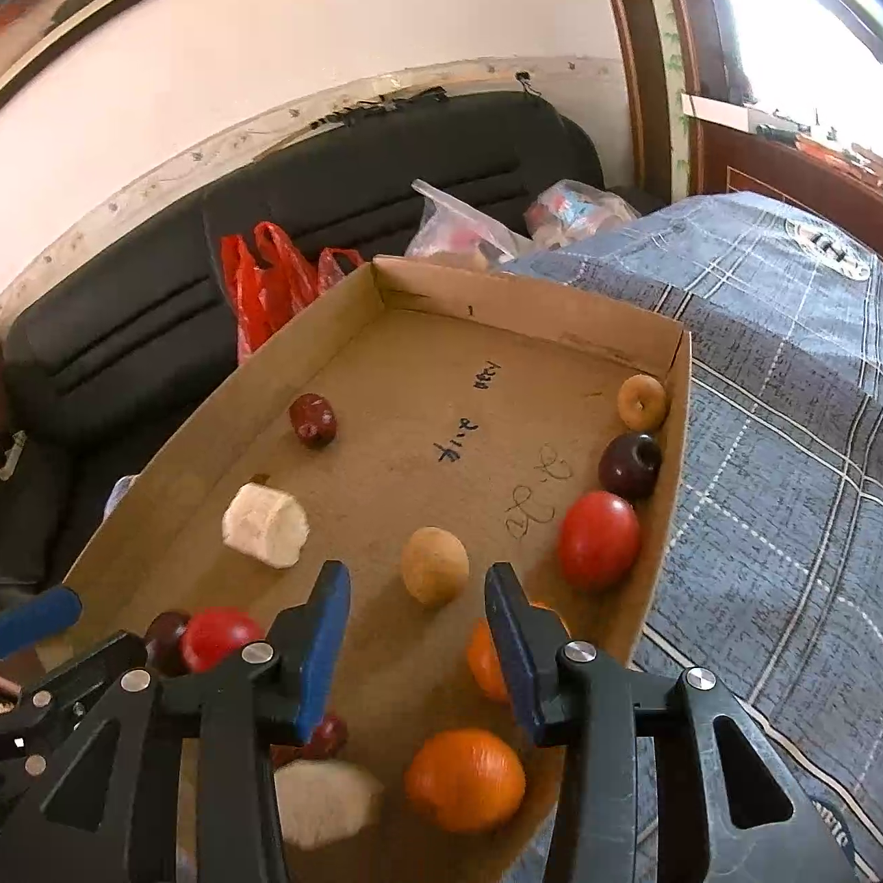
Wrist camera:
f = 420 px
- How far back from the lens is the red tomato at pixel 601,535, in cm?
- 13.3 cm
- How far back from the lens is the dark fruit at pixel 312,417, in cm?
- 20.2 cm
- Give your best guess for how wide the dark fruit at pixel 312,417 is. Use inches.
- 0.9 in
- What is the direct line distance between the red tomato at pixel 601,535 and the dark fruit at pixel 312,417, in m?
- 0.141 m
